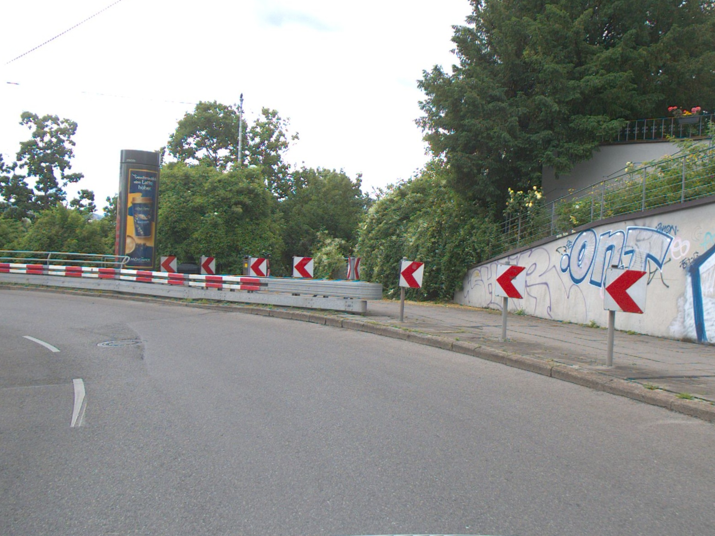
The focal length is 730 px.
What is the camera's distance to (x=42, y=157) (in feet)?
134

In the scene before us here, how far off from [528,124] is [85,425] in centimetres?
1554

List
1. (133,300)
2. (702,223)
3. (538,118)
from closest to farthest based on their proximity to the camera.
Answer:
1. (702,223)
2. (538,118)
3. (133,300)

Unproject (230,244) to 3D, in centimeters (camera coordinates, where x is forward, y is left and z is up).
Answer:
(3354, 571, 103)

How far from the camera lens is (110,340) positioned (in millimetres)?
13931

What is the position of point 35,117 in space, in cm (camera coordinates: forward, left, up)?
(3964, 1695, 756)

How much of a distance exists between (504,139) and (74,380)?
468 inches

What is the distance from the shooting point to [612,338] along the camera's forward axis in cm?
1260

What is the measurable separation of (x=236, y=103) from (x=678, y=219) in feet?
114

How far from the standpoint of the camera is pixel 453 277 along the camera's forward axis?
20906mm

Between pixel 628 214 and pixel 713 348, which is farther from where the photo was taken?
pixel 628 214

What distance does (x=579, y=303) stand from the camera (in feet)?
50.7

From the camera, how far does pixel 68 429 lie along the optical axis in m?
7.10

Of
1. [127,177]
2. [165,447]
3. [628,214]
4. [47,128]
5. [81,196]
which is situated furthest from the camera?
[81,196]

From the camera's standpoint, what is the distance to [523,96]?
1887 centimetres

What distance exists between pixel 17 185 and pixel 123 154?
637 inches

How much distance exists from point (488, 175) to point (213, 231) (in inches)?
639

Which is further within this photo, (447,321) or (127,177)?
(127,177)

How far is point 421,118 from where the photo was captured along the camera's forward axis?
2041cm

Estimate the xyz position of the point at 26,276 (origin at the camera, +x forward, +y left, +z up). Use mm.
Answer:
(27715, 12157, -300)

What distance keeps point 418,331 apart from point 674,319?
4562 millimetres

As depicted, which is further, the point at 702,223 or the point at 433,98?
the point at 433,98

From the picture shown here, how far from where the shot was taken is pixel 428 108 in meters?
21.0
